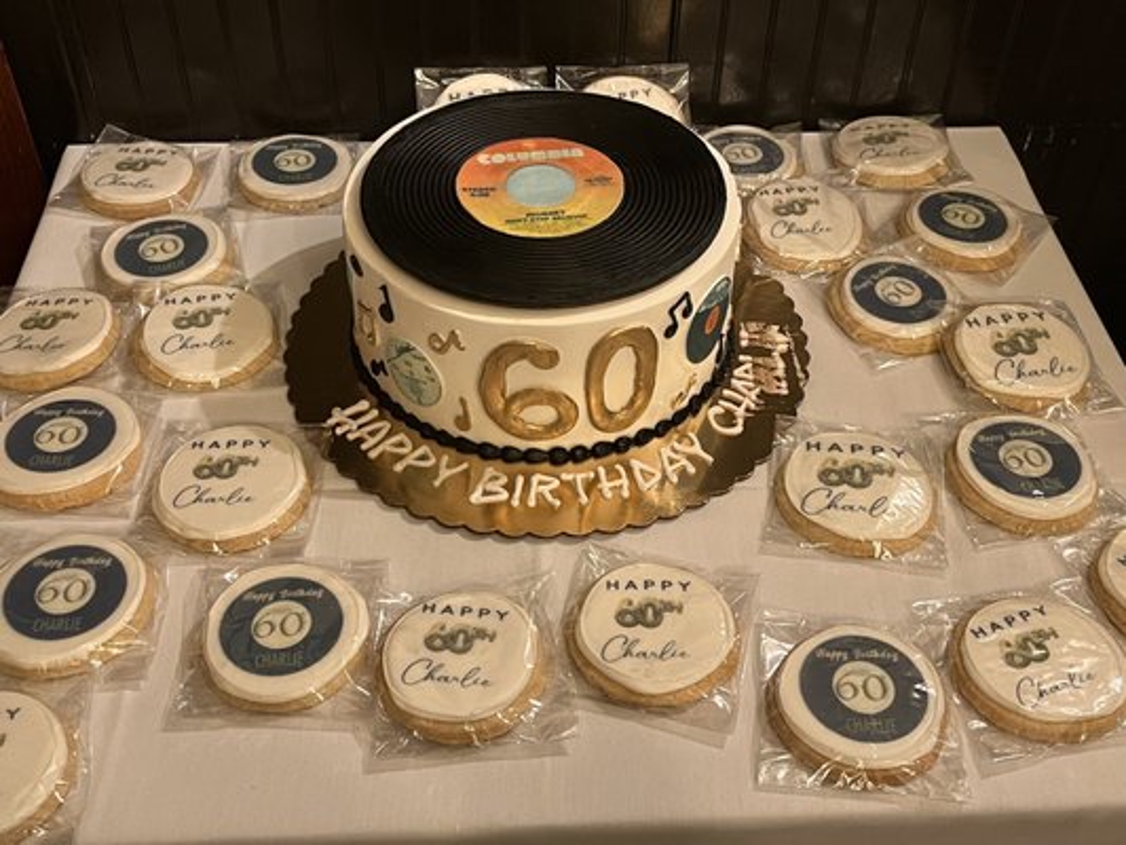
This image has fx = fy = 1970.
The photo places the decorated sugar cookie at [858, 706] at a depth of 85.2 cm.
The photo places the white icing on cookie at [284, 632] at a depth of 87.7 cm.
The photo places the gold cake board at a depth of 94.8 cm.
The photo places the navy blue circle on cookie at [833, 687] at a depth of 86.0 cm.
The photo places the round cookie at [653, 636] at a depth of 87.7 cm.
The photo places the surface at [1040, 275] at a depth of 108.2 cm.
